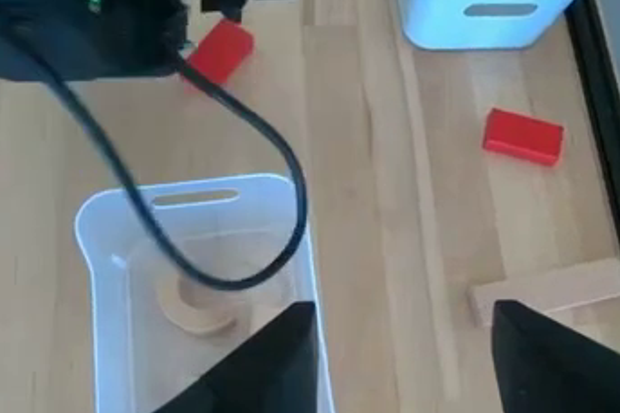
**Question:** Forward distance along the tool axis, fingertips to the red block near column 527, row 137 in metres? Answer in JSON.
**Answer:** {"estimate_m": 0.376}

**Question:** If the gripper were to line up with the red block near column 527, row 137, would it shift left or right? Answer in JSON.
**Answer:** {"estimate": "right"}

